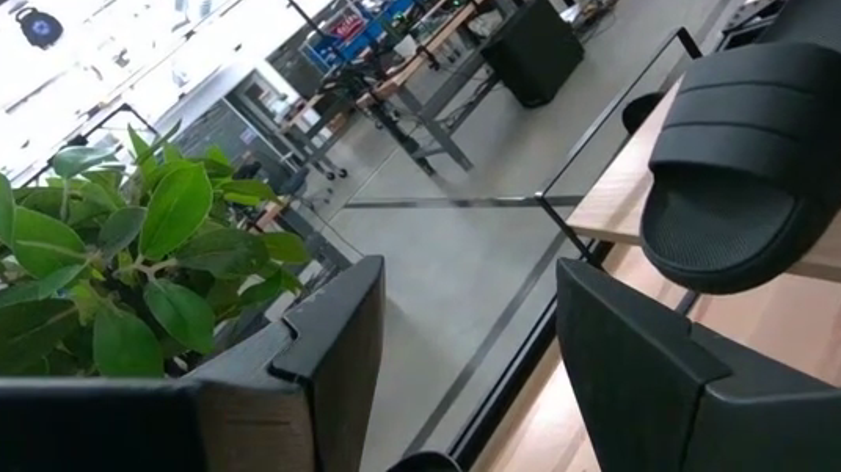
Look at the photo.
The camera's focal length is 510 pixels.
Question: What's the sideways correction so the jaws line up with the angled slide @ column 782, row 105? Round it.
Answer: Right by 16 cm.

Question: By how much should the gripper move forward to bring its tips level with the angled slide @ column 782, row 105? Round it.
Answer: ~15 cm.

